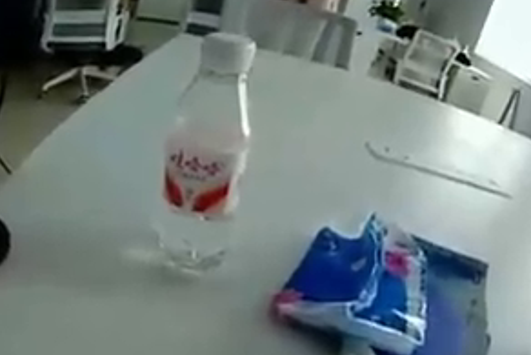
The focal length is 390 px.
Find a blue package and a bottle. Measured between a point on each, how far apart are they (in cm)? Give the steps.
Blue package: pixel (362, 284), depth ≈ 27.6 cm
Bottle: pixel (208, 142), depth ≈ 22.0 cm
Offset across the image ≈ 13.5 cm
Depth offset = 27.6 - 22.0 = 5.6 cm
Straight-line distance = √(offset across the image² + depth offset²) = √(13.5² + 5.6²) = 14.6 cm
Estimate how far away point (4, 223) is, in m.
0.263
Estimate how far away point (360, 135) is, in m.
0.631
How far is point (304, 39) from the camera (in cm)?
110.6
